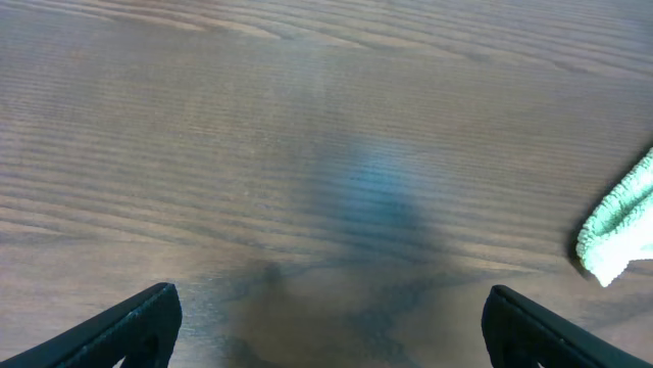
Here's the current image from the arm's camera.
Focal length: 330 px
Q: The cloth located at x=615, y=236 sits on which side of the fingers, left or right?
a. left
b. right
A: b. right
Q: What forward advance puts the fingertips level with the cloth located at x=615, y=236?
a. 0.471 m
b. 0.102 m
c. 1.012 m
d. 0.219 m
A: b. 0.102 m
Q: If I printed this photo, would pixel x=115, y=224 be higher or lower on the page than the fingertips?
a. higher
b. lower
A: a. higher
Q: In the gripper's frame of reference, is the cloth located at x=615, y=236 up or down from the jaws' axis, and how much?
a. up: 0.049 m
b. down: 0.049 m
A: b. down: 0.049 m
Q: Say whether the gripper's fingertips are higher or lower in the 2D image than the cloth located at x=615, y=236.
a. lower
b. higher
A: a. lower
